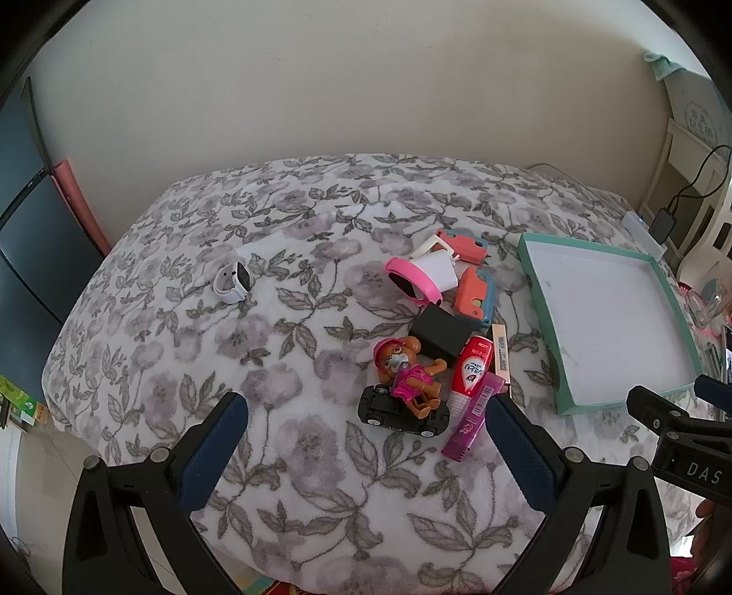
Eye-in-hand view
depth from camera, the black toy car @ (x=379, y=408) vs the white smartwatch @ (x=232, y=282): closer
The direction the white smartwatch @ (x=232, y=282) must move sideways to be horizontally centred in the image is right.
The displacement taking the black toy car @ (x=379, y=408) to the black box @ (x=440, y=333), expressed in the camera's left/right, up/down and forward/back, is 6 centimetres to the right, 6 centimetres up and 4 centimetres forward.
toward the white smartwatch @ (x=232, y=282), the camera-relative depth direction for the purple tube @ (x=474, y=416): farther
